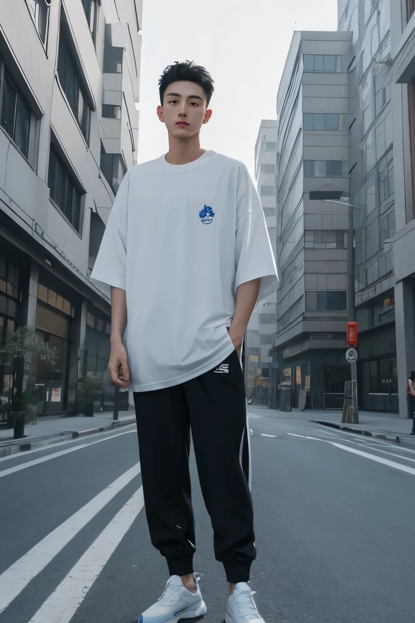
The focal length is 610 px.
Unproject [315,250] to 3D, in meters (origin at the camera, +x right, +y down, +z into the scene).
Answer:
(7.82, -4.40, 44.27)

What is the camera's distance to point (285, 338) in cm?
5321

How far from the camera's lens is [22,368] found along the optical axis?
14490 millimetres

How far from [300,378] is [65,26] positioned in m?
35.8

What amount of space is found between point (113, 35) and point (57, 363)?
54.5 feet

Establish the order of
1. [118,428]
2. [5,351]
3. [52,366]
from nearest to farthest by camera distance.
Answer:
[5,351] < [118,428] < [52,366]

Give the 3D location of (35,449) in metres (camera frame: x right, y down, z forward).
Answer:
(-3.04, 2.44, 10.75)

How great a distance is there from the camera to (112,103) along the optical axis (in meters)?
29.0

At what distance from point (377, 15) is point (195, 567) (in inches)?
1482

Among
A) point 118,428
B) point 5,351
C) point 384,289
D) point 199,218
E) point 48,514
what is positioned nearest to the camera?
point 199,218

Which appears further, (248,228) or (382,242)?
(382,242)

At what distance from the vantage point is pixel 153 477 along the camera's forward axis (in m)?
2.52

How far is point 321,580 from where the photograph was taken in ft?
10.4

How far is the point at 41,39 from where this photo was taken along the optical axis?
18.3 meters

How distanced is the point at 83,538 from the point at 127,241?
2196mm

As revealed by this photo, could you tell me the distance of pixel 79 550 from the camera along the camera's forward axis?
3.62m

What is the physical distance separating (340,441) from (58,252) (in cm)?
1102

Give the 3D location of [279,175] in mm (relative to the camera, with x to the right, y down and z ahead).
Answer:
(7193, -13495, 60846)

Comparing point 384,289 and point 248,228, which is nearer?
point 248,228

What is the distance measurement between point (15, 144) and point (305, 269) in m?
30.9

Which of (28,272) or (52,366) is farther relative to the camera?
(52,366)

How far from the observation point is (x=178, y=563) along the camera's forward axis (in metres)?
2.50

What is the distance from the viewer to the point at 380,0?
3365cm
